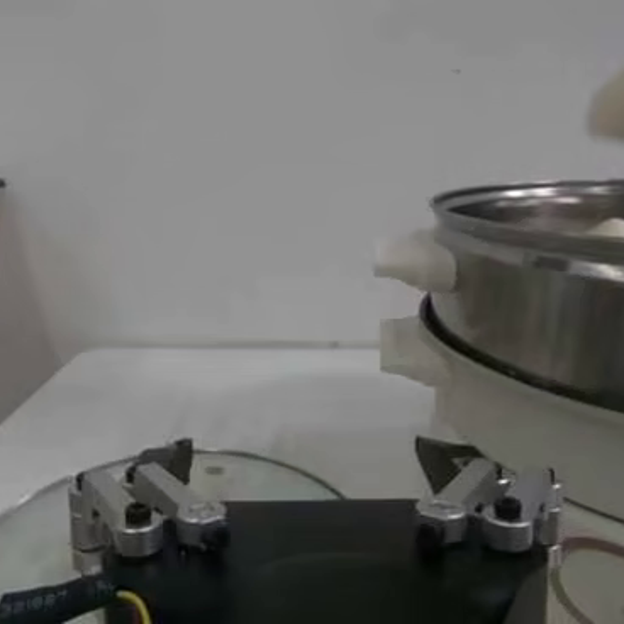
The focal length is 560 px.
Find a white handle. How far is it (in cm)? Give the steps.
Location: (416, 260)
Endpoints: (377, 260), (455, 260)
Span in pixels = 455 - 377 = 78 px
Actual span ≈ 4.3 cm
Depth = focal length * actual span / span in pixels = 560 * 4.3 / 78 = 30.9 cm
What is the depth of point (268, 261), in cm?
68.6
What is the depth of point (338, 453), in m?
0.481
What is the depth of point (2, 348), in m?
0.751
